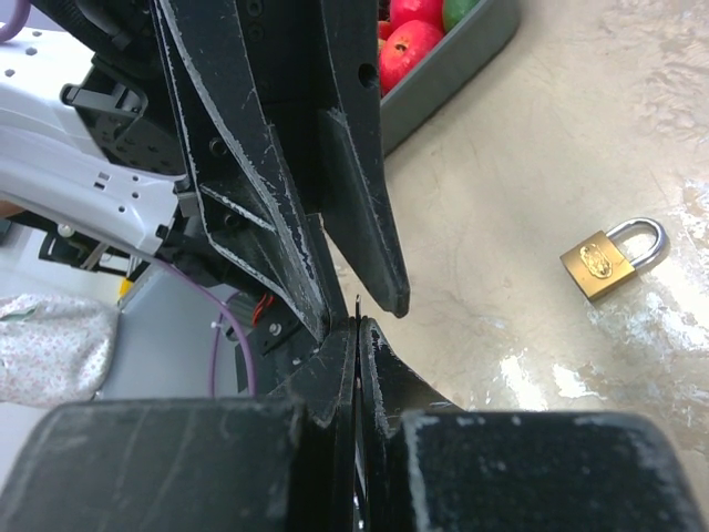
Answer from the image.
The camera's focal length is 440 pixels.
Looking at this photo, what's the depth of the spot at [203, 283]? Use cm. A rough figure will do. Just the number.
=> 47
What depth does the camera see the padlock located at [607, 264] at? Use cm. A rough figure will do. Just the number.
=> 27
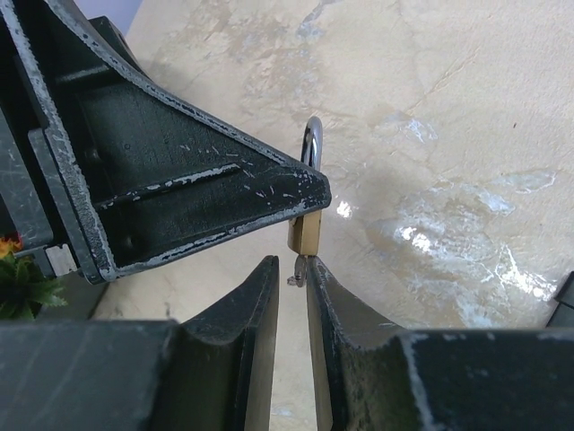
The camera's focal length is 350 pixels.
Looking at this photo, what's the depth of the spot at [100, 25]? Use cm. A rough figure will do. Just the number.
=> 15
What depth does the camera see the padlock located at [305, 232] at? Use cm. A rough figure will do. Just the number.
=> 14
